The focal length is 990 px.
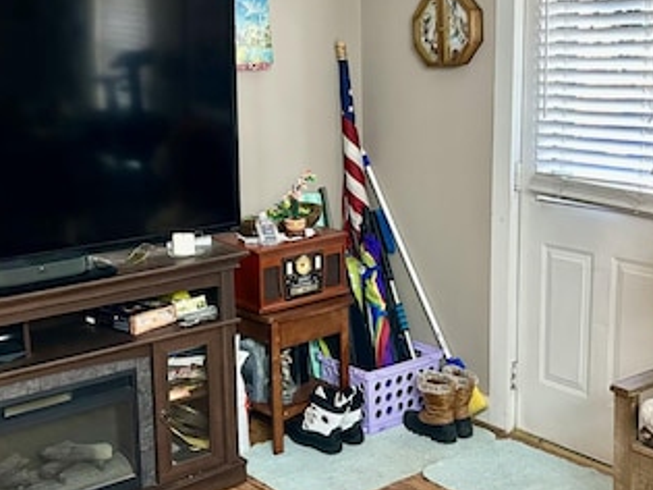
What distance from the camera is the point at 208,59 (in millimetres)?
3310

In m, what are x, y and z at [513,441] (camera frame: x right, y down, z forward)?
(0.72, 0.76, 3.87)

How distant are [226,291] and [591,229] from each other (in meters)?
1.30

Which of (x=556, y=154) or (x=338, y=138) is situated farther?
(x=338, y=138)

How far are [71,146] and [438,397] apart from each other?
1687 mm

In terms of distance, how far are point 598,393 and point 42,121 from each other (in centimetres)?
215

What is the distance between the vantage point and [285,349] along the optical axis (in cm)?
378

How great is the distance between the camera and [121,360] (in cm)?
313

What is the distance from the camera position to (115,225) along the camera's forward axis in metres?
3.18

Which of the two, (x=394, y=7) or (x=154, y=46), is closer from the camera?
(x=154, y=46)

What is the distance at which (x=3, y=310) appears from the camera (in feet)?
9.38

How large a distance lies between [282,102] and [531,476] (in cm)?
175

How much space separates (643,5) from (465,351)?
1.57 meters

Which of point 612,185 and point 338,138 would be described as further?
point 338,138

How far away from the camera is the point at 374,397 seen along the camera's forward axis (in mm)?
3890

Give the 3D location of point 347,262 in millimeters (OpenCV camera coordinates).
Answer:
(81, 70, 3974)

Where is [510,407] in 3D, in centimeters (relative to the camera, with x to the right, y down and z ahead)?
(73, 64, 395)

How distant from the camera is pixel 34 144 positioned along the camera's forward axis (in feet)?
9.76

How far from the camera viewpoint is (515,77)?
3665 mm

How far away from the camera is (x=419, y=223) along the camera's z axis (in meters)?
4.17

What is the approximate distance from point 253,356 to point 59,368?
1.00 m
